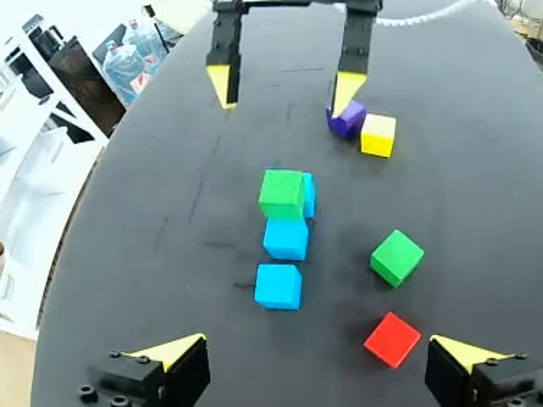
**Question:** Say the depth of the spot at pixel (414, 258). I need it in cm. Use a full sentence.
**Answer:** The spot at pixel (414, 258) has a depth from the camera of 20.8 centimetres.

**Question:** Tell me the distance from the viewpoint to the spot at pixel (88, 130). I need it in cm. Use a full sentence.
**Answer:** The distance from the camera to the spot at pixel (88, 130) is 148.5 centimetres.

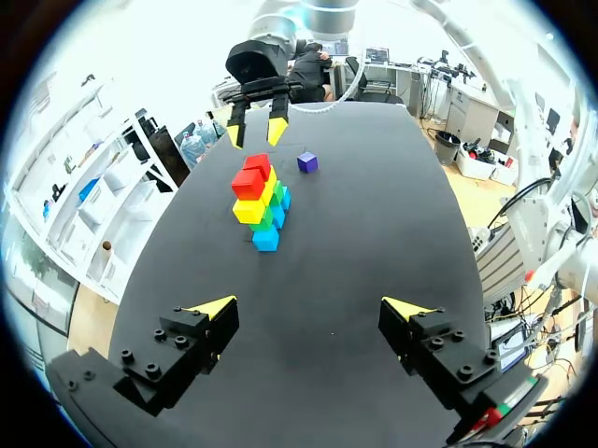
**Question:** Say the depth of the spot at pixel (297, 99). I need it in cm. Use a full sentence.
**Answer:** The spot at pixel (297, 99) has a depth from the camera of 170.5 centimetres.

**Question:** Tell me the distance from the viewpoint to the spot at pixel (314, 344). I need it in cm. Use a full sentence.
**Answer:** The distance from the camera to the spot at pixel (314, 344) is 21.3 centimetres.

